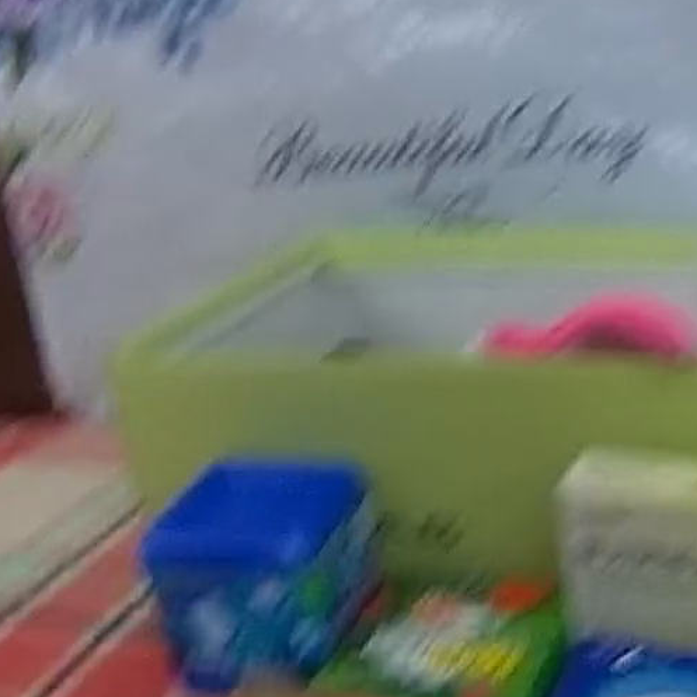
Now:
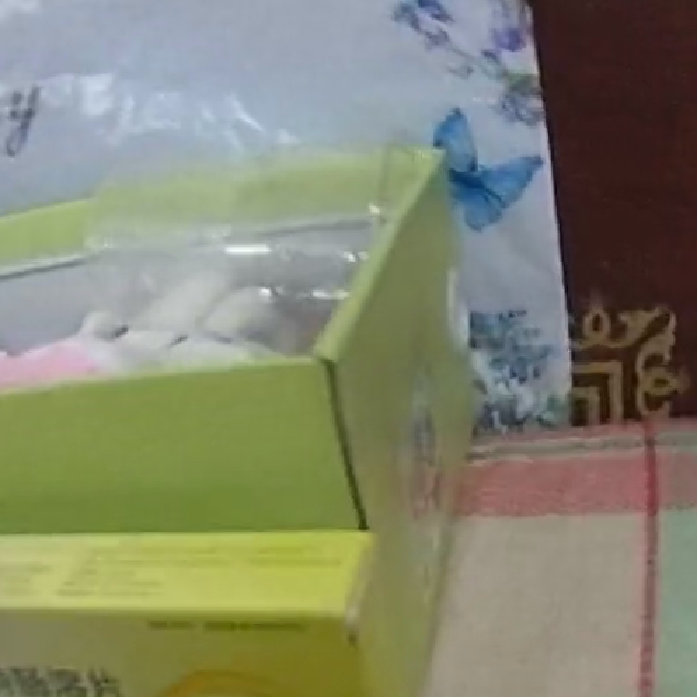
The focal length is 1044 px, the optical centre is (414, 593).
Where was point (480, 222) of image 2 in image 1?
out of view
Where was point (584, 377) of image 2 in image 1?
out of view
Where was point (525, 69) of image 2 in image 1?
out of view
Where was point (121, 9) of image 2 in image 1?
out of view
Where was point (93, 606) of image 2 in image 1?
out of view
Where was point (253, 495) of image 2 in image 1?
out of view
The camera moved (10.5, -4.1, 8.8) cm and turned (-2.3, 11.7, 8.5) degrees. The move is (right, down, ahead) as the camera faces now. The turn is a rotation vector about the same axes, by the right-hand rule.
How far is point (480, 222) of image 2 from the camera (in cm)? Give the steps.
Match in image 1: out of view, so can't triangulate
Depth by eye ≈ 30.7 cm
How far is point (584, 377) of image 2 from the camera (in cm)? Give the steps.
Match in image 1: out of view, so can't triangulate
Depth by eye ≈ 33.3 cm
